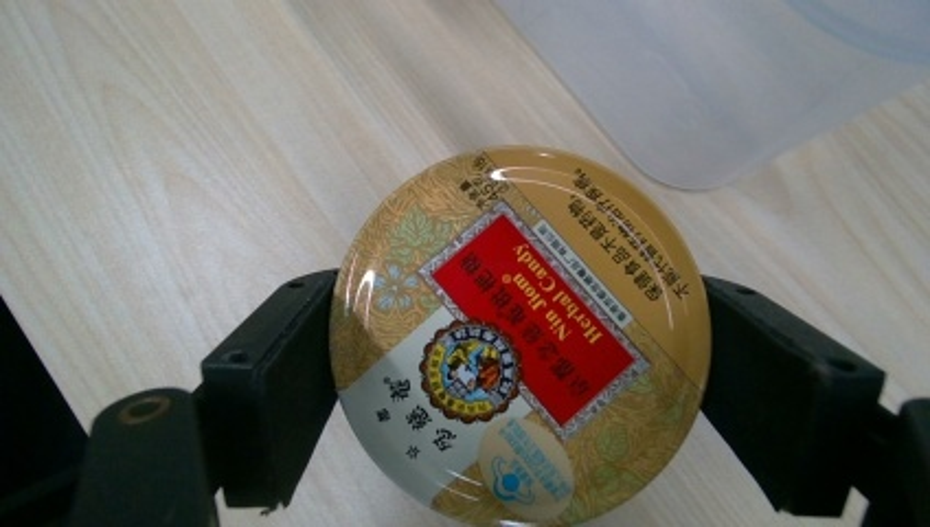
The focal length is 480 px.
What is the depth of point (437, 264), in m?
0.082
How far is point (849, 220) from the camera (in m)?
0.169
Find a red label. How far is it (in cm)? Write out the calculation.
Location: (498, 279)
Endpoints: (465, 244), (598, 393)
Span in the image = √((598 - 465)² + (393 - 244)²) = 200 px
Real span ≈ 3.4 cm
Distance from the camera = focal length · real span / span in the image = 480 · 3.4 / 200 = 8.2 cm
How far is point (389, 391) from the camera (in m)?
0.082
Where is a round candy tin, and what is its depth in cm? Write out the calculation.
Location: (520, 332)
Endpoints: (332, 335), (709, 335)
Span in the image = 709 - 332 = 377 px
Real span ≈ 6.6 cm
Distance from the camera = focal length · real span / span in the image = 480 · 6.6 / 377 = 8.4 cm
